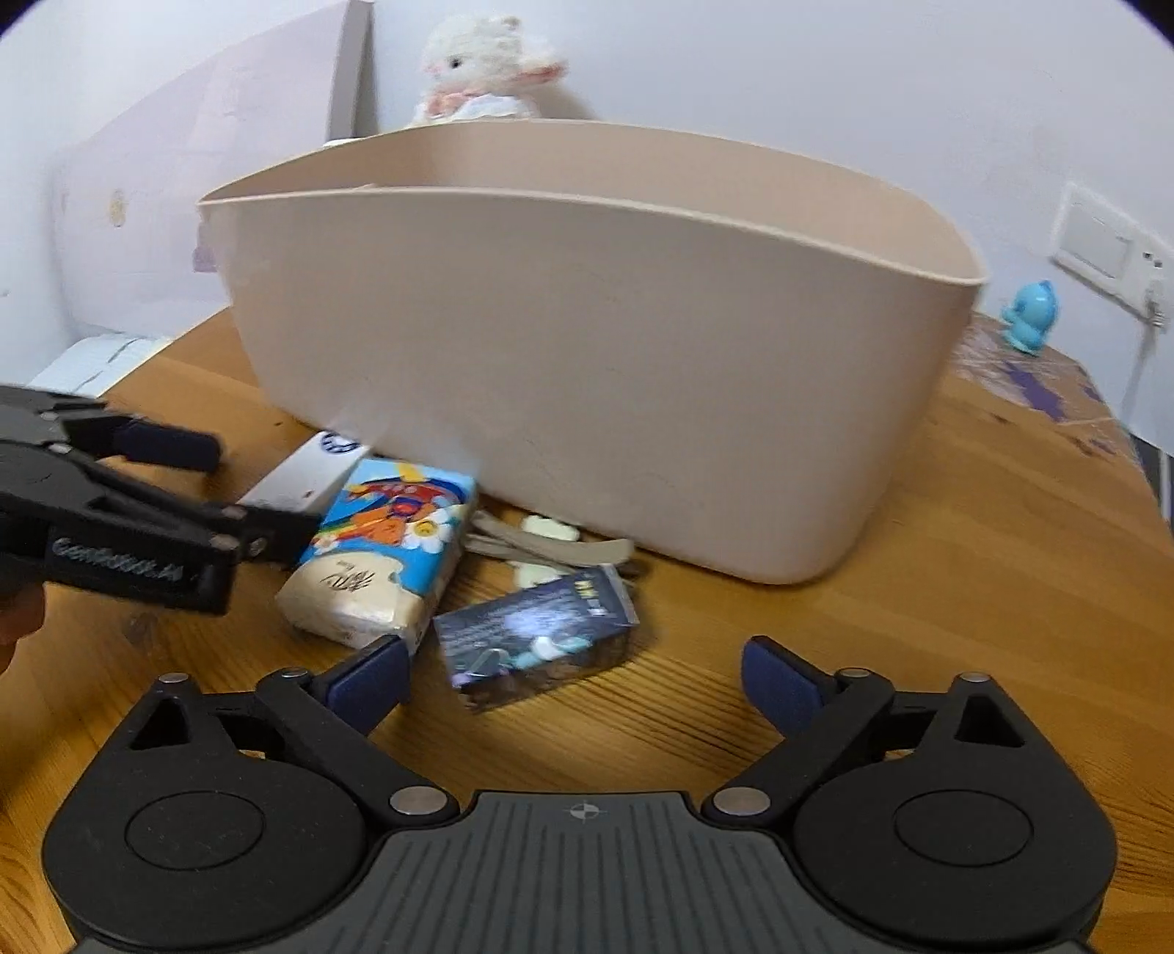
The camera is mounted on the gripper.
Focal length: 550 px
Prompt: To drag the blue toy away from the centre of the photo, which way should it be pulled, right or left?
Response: right

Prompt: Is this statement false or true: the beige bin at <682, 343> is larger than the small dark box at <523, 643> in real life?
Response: true

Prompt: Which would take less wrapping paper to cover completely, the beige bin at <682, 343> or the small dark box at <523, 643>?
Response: the small dark box

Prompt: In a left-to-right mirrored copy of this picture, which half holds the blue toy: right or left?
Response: left

